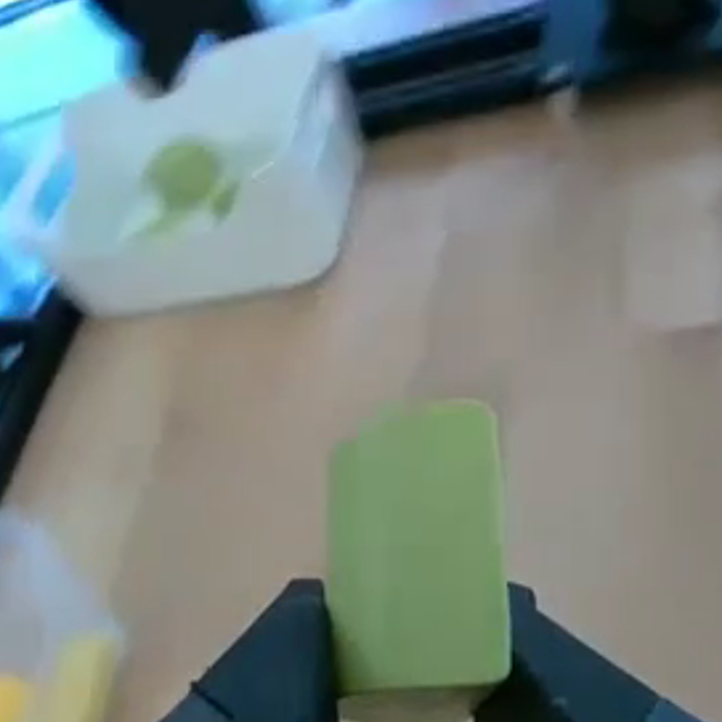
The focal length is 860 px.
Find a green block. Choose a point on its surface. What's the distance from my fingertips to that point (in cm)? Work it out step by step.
Where the fingertips would meet: pixel (402, 628), depth ~ 11.0 cm
Green block: pixel (418, 606), depth ~ 9.3 cm
Forward = object depth - fingertip depth = 9.3 - 11.0 = -1.7 cm
Right of the fingertips ~ 0.0 cm
Down from the fingertips ~ -0.5 cm
Distance = sqrt(forward**2 + right**2 + down**2) = sqrt((-1.7)**2 + 0.0**2 + (-0.5)**2) = 1.8 cm
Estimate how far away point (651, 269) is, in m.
0.422
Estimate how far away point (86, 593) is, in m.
0.445
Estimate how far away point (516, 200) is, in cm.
49.7
